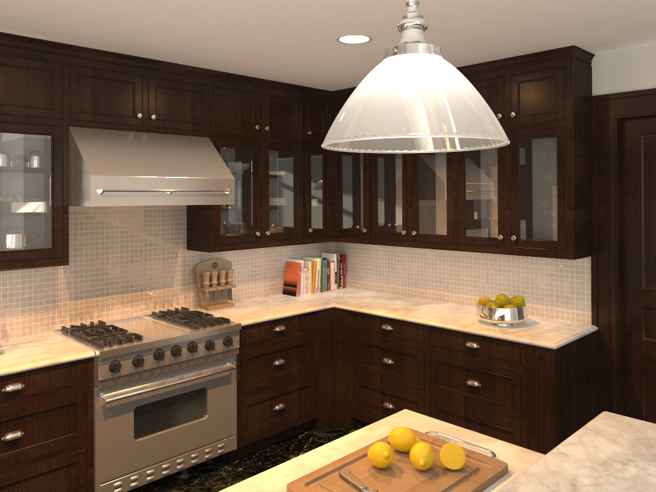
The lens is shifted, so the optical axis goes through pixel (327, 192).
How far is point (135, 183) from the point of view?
10.4 feet

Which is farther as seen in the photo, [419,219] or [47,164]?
[419,219]

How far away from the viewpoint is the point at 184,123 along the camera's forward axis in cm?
374

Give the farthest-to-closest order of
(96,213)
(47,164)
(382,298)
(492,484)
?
(382,298), (96,213), (47,164), (492,484)

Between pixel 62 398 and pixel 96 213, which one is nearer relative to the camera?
pixel 62 398

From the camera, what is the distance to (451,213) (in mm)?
3906

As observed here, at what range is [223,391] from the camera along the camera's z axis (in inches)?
140

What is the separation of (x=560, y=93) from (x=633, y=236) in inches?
38.6

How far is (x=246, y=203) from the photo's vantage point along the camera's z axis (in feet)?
13.5

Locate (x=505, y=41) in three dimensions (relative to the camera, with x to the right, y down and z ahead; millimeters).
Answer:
(1010, -856, 3215)

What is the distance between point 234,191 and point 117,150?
760mm

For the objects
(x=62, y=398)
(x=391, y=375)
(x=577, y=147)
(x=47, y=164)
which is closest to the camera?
(x=62, y=398)

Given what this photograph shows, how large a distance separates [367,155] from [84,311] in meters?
2.30

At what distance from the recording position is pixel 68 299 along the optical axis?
3498 mm

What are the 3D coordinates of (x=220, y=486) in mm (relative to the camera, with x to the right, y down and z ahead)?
(-637, 1747, 3360)

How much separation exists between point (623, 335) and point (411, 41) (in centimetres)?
324

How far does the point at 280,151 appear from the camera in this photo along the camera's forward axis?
433cm

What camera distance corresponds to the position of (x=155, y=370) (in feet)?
10.5

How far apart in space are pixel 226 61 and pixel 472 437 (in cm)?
267

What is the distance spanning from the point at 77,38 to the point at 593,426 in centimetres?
300

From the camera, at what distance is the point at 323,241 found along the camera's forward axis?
4638 millimetres

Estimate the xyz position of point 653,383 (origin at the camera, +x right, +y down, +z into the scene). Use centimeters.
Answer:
(194, 114, 337)

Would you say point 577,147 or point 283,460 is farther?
point 283,460
